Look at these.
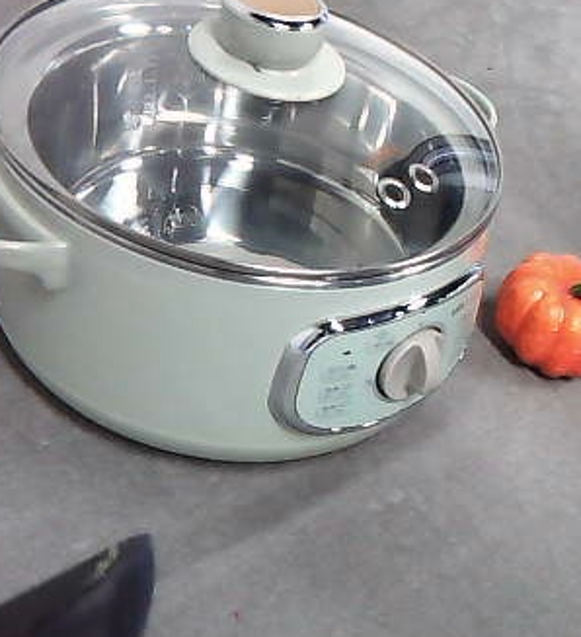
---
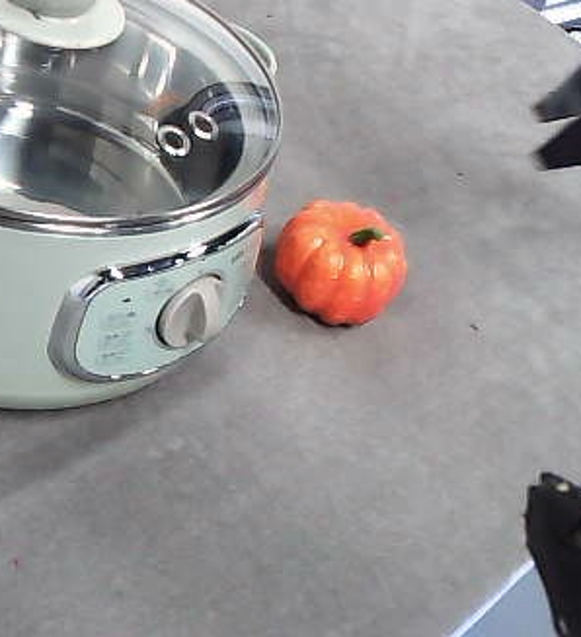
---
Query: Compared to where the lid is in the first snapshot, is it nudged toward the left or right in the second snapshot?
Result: left
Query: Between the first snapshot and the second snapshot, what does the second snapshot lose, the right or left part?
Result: left
